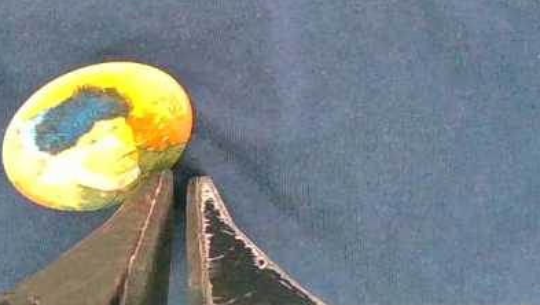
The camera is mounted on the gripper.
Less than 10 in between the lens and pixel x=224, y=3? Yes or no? Yes.
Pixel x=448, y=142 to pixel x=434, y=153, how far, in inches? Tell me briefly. The distance is about 0.2 in.
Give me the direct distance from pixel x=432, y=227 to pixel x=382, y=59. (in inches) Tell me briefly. That's roughly 1.9 in.
